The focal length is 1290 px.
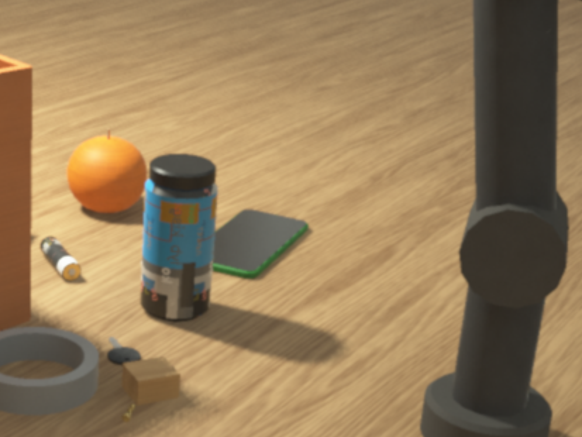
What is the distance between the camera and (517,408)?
933mm

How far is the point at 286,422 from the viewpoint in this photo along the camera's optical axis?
963 millimetres

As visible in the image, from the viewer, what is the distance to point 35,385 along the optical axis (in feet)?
3.054

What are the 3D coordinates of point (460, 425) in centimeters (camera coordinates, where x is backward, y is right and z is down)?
(-91.8, 11.9, 14.6)

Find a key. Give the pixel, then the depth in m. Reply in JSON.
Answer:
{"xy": [121, 353], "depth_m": 1.035}

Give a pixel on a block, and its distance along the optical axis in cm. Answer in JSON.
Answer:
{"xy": [151, 381], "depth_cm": 96.4}

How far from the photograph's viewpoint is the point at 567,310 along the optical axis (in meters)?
1.197

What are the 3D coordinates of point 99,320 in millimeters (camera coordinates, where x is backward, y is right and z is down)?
(-1093, -163, 87)

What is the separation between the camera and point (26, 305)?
1.072 metres

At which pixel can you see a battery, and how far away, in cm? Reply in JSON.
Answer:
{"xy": [59, 258], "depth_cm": 116.7}

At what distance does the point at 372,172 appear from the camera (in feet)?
4.972

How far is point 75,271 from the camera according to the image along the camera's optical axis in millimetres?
1159

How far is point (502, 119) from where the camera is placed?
855 millimetres
